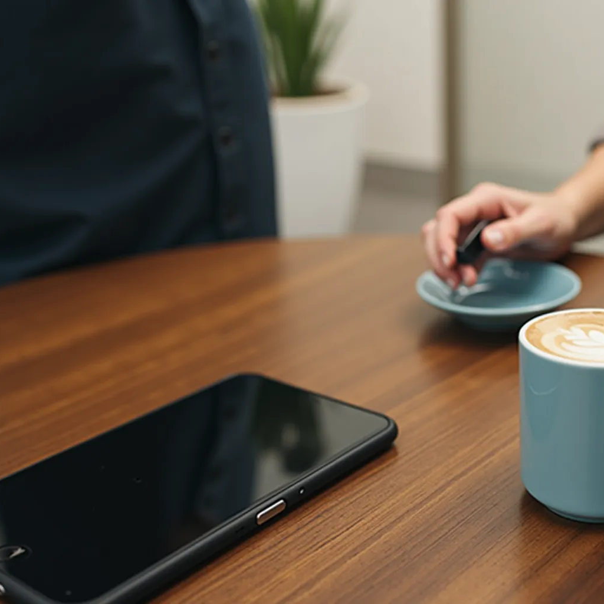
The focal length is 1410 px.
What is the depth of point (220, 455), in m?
0.81
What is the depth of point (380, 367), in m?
0.92
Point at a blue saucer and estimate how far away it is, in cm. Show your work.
Location: (504, 293)
Opposite edges: (421, 297), (581, 285)
Size in the image = √((581 - 421)² + (297 - 285)²) = 160 px
Physical size ≈ 11.7 cm
Depth = focal length × physical size / size in the image = 1410 × 11.7 / 160 = 103.1 cm
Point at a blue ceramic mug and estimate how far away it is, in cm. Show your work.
Location: (601, 413)
Opposite edges: (600, 309), (601, 521)
Size in the image = √((601 - 600)² + (521 - 309)²) = 212 px
Physical size ≈ 11.0 cm
Depth = focal length × physical size / size in the image = 1410 × 11.0 / 212 = 73.2 cm
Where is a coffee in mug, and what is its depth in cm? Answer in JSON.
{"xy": [600, 337], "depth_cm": 74.5}
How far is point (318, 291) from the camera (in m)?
1.05
